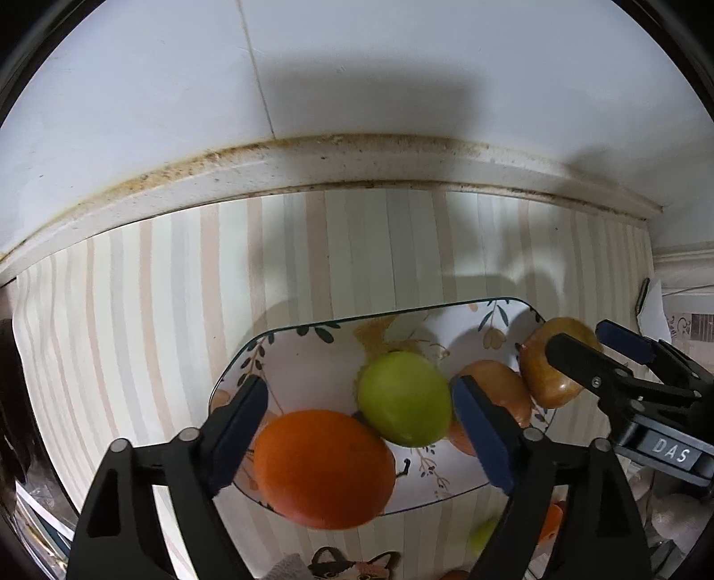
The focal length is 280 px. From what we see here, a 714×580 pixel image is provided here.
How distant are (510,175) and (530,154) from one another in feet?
0.086

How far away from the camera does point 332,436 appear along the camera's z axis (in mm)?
129

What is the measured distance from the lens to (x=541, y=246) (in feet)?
0.693

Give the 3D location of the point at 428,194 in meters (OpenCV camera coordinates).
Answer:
(0.054, -0.084, 0.197)

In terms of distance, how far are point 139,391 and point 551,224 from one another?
1.342 ft

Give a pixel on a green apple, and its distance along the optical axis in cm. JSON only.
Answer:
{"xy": [404, 397], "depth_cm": 13.4}

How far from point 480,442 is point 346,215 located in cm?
16.5

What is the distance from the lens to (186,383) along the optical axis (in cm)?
17.6

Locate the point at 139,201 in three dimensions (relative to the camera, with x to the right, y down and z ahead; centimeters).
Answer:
(-15.9, -7.3, 14.0)

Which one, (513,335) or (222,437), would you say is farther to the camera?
(513,335)

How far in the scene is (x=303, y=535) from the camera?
0.186 metres

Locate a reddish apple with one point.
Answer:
(496, 393)

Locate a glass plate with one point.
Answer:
(313, 353)

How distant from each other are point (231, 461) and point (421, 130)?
0.192 metres

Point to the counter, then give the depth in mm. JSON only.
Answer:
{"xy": [134, 321], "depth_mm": 170}

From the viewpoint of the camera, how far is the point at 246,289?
182 mm

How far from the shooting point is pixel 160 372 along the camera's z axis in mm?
173

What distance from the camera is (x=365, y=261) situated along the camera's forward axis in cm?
19.2

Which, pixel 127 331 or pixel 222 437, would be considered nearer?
pixel 222 437

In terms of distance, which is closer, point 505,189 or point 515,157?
point 515,157

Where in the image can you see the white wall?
(402, 67)

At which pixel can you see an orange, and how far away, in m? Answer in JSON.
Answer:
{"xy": [324, 469], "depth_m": 0.116}

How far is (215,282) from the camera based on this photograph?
0.587ft
